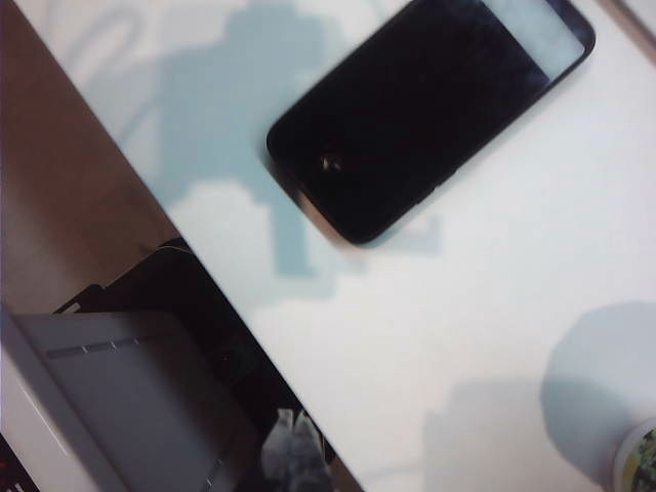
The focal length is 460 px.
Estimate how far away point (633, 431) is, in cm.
22.3
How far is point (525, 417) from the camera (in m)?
0.236
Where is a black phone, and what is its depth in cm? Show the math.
Location: (447, 74)
Edge pixels: (377, 32), (478, 149)
Size in the image = sqrt((478 - 377)**2 + (149 - 32)**2) = 155 px
Real size ~ 8.0 cm
Distance from the camera = focal length * real size / size in the image = 460 * 8.0 / 155 = 23.7 cm
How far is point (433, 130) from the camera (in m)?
0.236
